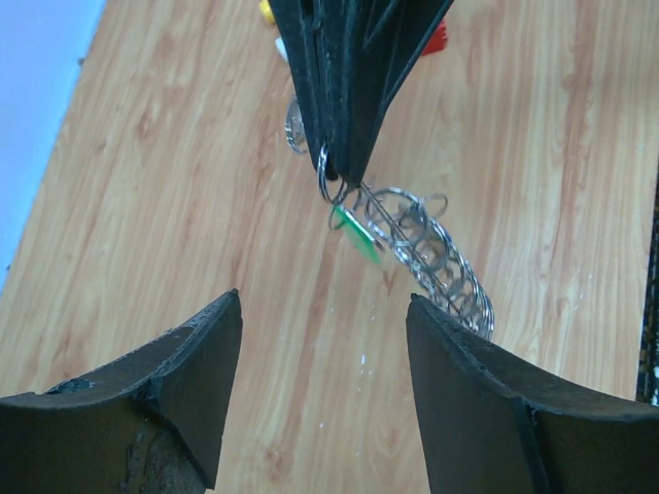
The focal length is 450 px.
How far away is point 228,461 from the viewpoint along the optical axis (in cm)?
42.0

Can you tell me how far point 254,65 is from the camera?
1.750 ft

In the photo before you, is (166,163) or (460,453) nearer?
(460,453)

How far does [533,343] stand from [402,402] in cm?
12.0

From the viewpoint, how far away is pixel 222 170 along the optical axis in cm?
50.9

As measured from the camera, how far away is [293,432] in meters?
0.406

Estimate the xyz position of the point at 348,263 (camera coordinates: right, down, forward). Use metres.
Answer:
(0.018, 0.017, 0.431)

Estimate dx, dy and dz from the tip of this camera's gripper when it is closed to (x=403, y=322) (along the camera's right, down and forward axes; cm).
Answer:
(6.8, 4.9, 25.1)

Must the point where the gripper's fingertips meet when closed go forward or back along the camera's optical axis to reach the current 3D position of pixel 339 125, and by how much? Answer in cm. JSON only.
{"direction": "back", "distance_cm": 2.0}

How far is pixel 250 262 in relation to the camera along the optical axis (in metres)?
0.467

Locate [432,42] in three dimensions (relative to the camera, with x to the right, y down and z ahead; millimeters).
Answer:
(104, -206, 448)

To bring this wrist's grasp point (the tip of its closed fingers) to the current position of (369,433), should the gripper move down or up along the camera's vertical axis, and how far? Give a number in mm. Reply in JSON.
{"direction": "down", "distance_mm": 144}

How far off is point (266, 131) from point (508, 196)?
0.268 metres

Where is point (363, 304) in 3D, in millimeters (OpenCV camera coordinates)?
(32, 53, 416)

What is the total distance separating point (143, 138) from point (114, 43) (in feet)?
0.591

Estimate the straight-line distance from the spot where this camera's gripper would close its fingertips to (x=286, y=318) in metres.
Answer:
0.296

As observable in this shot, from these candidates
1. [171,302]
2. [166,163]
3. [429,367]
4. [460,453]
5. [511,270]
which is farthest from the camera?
[166,163]

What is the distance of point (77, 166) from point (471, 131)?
50.0cm

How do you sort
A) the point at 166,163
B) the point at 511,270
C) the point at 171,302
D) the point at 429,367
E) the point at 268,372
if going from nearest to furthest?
the point at 429,367 → the point at 511,270 → the point at 268,372 → the point at 171,302 → the point at 166,163

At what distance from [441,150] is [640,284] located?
20.2cm

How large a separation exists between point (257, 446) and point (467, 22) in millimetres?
469

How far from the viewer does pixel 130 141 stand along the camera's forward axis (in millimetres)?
569

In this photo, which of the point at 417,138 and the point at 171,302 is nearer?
the point at 417,138

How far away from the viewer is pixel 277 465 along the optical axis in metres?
0.403

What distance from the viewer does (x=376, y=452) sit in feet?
1.244

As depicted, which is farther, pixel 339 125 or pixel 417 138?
pixel 417 138

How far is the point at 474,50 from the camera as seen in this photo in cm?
44.5
